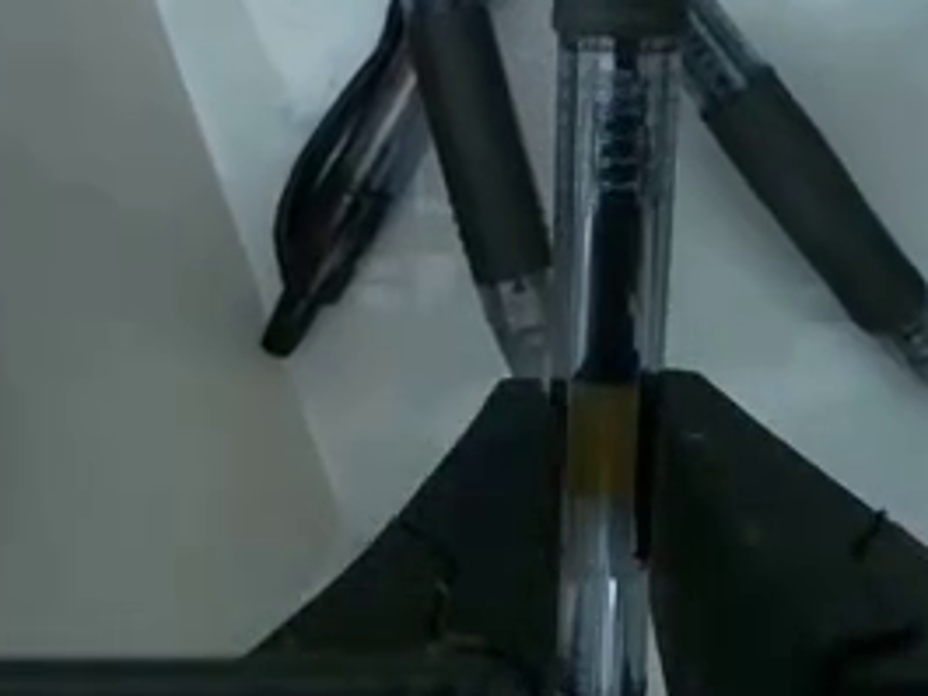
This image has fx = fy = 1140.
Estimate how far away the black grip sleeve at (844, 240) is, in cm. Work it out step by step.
Actual span ≈ 4.0 cm
Opposite edges: (737, 94), (904, 323)
Apparent span = √((904 - 737)² + (323 - 94)²) = 283 px
Depth = focal length · actual span / apparent span = 1140 · 4.0 / 283 = 16.1 cm
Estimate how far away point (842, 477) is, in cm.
16.8
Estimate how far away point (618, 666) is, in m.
0.097
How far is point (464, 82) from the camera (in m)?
0.153
